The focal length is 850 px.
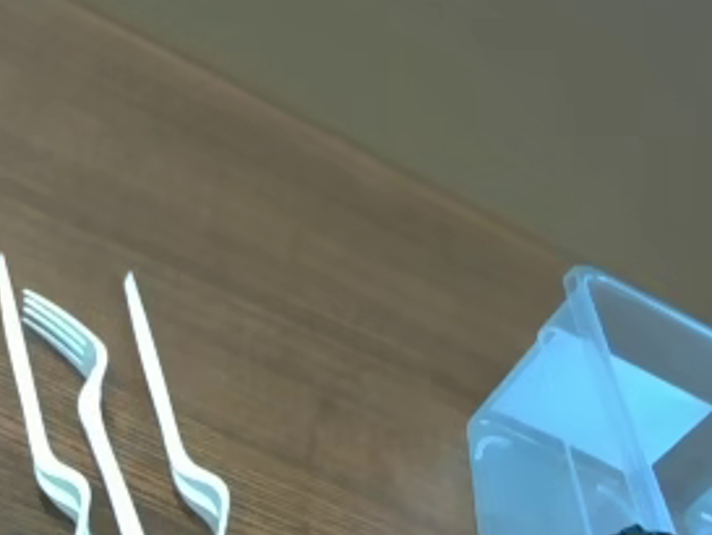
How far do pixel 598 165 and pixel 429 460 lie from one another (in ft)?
1.025

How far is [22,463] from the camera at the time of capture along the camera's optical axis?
10.96 inches

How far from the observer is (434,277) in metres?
0.544

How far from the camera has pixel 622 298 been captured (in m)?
0.403

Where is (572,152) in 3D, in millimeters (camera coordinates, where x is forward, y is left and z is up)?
(628, -149, 81)

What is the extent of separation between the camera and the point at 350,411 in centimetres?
39.9

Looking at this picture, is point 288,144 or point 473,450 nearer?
point 473,450

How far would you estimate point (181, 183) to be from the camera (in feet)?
1.532

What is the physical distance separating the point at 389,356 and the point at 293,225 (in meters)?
0.101

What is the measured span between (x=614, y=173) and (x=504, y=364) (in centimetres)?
20.0

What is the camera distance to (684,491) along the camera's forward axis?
46.8 cm

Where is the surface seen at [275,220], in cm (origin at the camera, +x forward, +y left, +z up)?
(49.2, 4.8, 2.7)

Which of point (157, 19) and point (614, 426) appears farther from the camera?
point (157, 19)

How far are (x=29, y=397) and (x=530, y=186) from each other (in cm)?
43.7

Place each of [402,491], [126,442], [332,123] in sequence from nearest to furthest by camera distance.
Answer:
[126,442] → [402,491] → [332,123]

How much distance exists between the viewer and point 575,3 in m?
0.570

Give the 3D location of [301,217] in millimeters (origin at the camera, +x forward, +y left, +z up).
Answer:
(512, 34, 30)

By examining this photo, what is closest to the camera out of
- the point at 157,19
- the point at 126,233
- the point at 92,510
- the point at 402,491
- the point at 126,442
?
the point at 92,510

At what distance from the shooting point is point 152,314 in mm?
373

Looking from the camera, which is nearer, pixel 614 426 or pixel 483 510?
pixel 614 426

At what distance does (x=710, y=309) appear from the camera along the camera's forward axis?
0.702 m

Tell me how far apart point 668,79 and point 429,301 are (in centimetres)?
23.2

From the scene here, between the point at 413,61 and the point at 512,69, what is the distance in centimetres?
6.6
